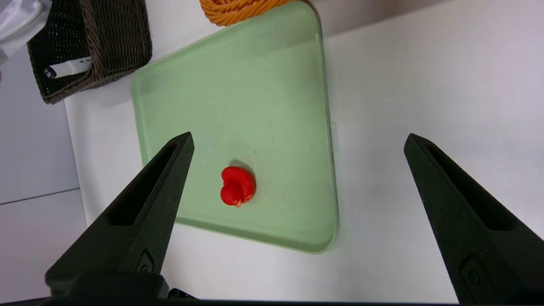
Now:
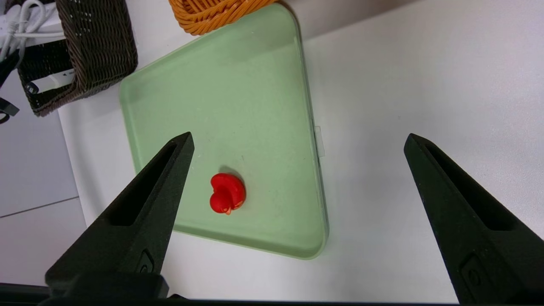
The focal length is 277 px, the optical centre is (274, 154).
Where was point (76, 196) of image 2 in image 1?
[77, 187]
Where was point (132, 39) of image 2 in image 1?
[148, 31]
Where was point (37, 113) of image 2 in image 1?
[47, 100]
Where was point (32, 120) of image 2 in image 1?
[38, 106]
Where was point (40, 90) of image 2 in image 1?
[57, 75]
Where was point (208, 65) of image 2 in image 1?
[225, 59]
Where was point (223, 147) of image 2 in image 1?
[235, 141]
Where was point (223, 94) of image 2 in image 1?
[239, 88]
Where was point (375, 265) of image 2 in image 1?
[385, 262]
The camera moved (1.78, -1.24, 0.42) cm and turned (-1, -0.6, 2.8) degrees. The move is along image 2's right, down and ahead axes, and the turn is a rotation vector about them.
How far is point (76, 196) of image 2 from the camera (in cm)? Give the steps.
In image 1: (77, 187)
Lens distortion: small
Without the rotation = (77, 187) rotated by (1, 0.6, -2.8) degrees = (83, 191)
Shift in x = 83 − 76 = 7 px, too small to triangulate
Estimated depth ≈ 78.3 cm
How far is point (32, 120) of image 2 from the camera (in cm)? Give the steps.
In image 1: (38, 106)
Lens distortion: small
Without the rotation = (38, 106) rotated by (1, 0.6, -2.8) degrees = (40, 113)
Shift in x = 40 − 32 = 8 px, too small to triangulate
Estimated depth ≈ 72.0 cm
